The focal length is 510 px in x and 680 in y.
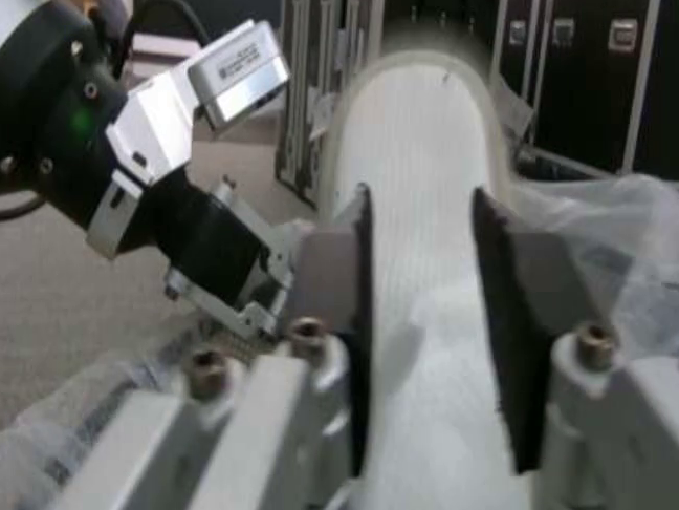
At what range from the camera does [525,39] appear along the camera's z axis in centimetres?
277.2

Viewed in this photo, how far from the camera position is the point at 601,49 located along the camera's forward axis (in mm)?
2296

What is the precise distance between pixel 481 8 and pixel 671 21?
1.113 m

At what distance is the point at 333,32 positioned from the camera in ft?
5.828

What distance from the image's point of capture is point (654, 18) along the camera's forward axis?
80.58 inches

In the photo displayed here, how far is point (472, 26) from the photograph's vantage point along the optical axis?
160.9 cm

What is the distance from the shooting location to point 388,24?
5.104ft

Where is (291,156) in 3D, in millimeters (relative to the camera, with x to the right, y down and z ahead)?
(-192, -309, 2142)

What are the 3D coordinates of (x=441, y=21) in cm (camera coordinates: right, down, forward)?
(33.1, -56.2, 158.3)

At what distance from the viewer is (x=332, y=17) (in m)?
1.786

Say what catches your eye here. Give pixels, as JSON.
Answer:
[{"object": "slipper", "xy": [428, 200]}]

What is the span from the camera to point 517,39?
282.1cm
